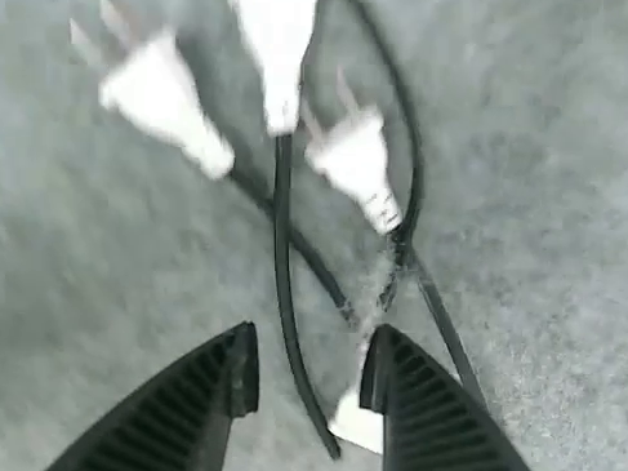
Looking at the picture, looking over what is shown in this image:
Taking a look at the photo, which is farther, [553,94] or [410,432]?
[553,94]

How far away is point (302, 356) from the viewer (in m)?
0.220

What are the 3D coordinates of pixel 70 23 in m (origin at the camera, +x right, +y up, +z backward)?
(-0.070, 0.060, -0.166)

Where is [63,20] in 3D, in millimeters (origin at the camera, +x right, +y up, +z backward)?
(-71, 61, -165)

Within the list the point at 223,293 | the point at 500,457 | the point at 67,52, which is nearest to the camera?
the point at 500,457

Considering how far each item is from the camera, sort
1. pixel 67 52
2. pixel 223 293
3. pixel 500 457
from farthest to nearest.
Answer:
pixel 223 293 → pixel 67 52 → pixel 500 457

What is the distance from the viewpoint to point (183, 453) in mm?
93

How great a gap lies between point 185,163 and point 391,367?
0.345 feet

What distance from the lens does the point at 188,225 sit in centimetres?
19.6

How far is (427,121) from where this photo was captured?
20.1 centimetres

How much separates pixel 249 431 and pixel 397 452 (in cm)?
14.5

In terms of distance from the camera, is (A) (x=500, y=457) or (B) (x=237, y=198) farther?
(B) (x=237, y=198)

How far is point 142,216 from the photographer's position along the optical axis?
190 millimetres

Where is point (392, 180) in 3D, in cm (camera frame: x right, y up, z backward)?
(2.7, 1.9, -20.5)

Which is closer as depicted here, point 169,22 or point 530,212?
point 169,22

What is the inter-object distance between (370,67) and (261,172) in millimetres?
49

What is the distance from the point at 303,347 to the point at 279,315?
0.016 metres

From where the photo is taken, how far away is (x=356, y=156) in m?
0.186

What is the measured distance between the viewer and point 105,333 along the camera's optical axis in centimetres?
20.0

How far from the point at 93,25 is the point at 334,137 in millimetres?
79

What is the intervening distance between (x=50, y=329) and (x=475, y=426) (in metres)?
0.150

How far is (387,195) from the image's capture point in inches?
7.85

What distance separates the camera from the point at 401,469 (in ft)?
0.295
